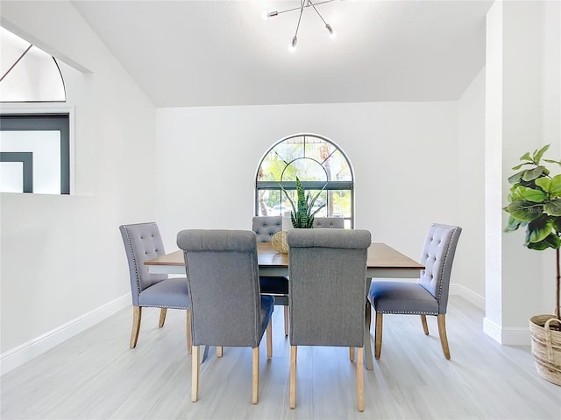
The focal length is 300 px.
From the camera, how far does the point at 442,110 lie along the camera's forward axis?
370 centimetres

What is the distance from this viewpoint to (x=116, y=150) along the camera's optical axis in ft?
10.4

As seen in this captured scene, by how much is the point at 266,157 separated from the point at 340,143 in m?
0.99

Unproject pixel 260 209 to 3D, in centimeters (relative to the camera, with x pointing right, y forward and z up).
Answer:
(-27, 406, 1)

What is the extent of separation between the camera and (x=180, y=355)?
2.21 m

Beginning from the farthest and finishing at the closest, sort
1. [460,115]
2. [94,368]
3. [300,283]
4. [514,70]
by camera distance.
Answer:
[460,115] > [514,70] > [94,368] > [300,283]

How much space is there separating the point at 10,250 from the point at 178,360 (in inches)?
54.6

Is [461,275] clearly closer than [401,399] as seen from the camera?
No

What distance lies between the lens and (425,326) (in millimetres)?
2525

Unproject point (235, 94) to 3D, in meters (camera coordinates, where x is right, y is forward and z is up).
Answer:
(-0.56, 3.70, 1.44)

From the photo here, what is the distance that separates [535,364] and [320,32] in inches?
125

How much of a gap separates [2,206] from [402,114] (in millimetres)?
4034

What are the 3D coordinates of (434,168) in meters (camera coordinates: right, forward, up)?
(1.94, 3.73, 0.52)

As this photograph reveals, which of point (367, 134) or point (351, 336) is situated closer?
point (351, 336)

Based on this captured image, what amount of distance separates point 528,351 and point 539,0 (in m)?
2.77

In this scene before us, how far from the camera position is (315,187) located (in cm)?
394

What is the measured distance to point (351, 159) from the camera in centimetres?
386

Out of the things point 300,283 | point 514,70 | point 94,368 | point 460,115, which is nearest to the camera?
point 300,283

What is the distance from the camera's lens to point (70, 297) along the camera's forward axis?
2559mm

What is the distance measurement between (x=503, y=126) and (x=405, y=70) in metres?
1.29

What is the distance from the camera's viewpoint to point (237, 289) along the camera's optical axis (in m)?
1.60

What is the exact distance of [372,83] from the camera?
11.4 ft
